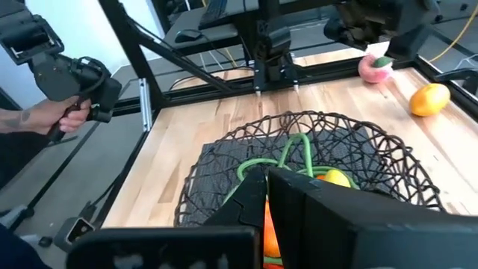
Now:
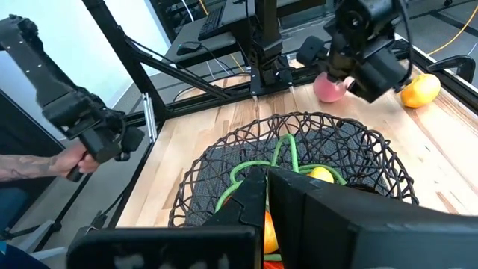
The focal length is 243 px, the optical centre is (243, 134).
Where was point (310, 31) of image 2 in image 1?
[306, 32]
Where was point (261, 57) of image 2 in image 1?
[269, 51]
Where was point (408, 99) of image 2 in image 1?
[418, 107]
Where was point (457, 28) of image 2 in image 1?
[446, 44]
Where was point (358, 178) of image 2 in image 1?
[371, 184]
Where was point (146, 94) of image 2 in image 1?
[143, 79]
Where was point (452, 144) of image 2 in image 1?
[461, 155]
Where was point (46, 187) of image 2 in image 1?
[19, 170]
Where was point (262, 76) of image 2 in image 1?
[267, 72]
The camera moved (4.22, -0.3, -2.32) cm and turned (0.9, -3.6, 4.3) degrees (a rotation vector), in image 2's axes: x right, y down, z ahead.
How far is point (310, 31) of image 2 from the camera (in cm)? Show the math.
In image 1: (306, 32)
Lens distortion: small
Without the rotation = (306, 32) rotated by (-0.9, 3.6, -4.3) degrees = (314, 30)
Parallax in x = 314 - 310 = 4 px, too small to triangulate
Depth by eye ≈ 311.8 cm
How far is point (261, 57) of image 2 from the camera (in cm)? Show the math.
In image 1: (269, 51)
Lens distortion: small
Without the rotation = (269, 51) rotated by (-0.9, 3.6, -4.3) degrees = (278, 52)
Parallax in x = 278 - 261 = 17 px
Pixels from centre = 278 - 243 = 35 px
Depth = (focal length * move right - pixels from centre * move ahead) / parallax = (243 * 4.22 - 35 * (-2.32)) / 17 = (1025.46 - (-81.2)) / 17 = 1106.66 / 17 = 65.1 cm
